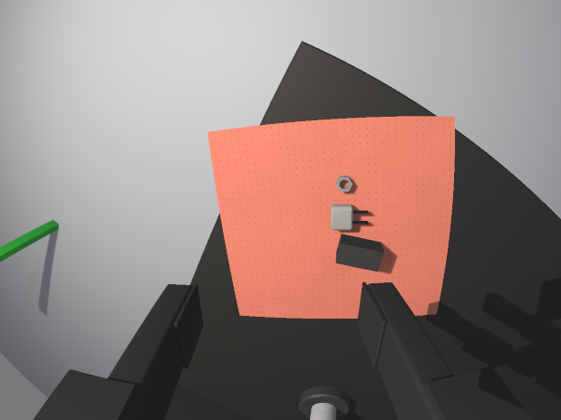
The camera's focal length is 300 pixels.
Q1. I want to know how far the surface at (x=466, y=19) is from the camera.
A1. Roughly 30.9in.

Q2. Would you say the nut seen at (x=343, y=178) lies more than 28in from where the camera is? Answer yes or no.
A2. No.

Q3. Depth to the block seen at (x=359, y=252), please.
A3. Roughly 12.8in.

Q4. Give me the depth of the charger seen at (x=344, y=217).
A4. Roughly 12.9in.

